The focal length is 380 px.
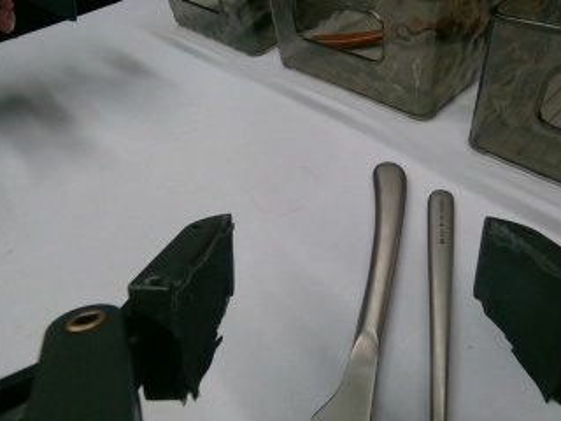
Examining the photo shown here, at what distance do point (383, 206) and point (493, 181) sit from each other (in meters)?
0.063

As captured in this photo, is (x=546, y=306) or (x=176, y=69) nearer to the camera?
(x=546, y=306)

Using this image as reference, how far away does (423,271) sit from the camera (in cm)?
16.9

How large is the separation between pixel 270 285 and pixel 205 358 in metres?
0.102

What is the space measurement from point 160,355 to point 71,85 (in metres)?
0.385

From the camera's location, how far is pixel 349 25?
0.358 metres

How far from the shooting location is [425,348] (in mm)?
146

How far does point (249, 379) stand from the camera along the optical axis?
0.500ft

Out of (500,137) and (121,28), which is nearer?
(500,137)

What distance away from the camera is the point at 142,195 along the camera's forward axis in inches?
9.68

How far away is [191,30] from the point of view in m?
0.419

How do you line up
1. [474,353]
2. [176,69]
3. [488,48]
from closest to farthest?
[474,353] < [488,48] < [176,69]

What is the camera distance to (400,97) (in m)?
0.243

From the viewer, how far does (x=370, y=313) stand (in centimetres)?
15.9

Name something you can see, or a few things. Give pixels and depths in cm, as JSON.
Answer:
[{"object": "silver metal fork", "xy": [440, 290], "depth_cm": 15.7}, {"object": "silver metal knife", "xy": [381, 264], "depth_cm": 17.3}]

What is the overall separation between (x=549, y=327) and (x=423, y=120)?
0.642 feet

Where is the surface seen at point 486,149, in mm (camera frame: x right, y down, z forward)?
(119, -35, 208)

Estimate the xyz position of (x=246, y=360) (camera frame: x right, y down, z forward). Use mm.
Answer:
(-14, 62, 158)
